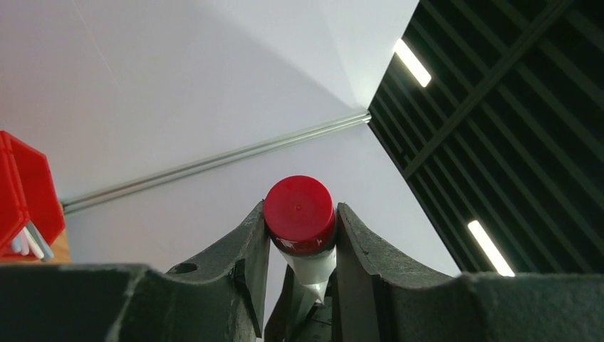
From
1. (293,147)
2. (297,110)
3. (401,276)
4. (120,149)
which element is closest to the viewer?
(401,276)

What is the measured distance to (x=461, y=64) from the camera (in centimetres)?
212.7

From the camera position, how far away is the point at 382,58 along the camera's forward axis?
87.4 centimetres

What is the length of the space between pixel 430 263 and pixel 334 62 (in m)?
0.632

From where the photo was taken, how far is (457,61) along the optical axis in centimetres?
214.1

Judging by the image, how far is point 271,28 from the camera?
61.7cm

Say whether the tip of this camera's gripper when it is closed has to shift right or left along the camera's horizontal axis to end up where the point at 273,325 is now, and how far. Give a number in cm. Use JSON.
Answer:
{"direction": "left", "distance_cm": 2.8}

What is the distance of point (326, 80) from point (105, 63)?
51.6 centimetres

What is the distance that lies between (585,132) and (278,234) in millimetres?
2125

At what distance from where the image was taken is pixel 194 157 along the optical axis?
0.873 m

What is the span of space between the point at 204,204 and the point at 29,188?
15.80 inches

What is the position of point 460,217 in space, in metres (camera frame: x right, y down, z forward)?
(1.217, 0.348, 2.438)

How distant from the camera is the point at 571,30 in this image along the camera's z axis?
5.303 feet

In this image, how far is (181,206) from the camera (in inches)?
33.78

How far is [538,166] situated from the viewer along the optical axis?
185.3 cm

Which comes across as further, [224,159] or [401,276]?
[224,159]

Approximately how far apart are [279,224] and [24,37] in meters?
0.548

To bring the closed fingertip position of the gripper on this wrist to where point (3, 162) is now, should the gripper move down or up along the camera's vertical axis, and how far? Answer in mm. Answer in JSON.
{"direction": "up", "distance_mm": 33}

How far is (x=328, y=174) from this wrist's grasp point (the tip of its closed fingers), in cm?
83.5

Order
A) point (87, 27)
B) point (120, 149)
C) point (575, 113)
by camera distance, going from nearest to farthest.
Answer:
point (87, 27)
point (120, 149)
point (575, 113)

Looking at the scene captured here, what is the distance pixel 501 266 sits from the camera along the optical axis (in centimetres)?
219.0

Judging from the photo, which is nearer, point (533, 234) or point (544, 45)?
point (544, 45)

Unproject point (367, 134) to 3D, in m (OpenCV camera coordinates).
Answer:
(0.211, -0.138, 1.078)

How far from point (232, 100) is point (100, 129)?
288mm

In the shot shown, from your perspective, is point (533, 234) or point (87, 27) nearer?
point (87, 27)

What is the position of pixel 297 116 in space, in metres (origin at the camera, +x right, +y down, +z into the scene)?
(-0.031, -0.174, 0.933)

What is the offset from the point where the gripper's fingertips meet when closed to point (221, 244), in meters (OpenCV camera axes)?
(-0.025, 0.004, -0.055)
